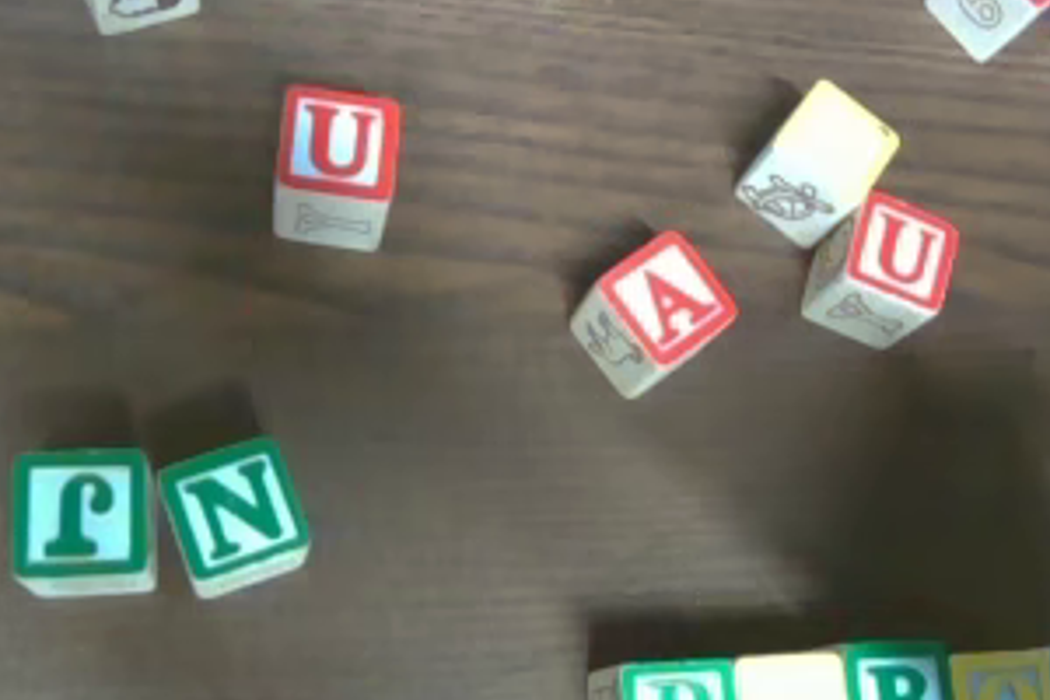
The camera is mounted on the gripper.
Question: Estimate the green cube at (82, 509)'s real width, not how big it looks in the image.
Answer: Something like 3.2 cm.

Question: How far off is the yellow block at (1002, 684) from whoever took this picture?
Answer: About 29.5 cm.

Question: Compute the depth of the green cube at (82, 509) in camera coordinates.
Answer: I'd say 26.2 cm.

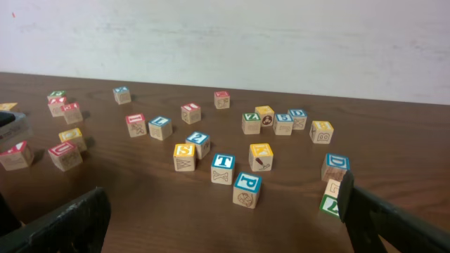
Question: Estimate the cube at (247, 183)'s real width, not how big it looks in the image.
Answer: Something like 3.2 cm.

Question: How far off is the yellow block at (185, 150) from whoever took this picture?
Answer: About 34.5 cm.

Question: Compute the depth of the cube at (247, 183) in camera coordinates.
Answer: I'd say 28.4 cm.

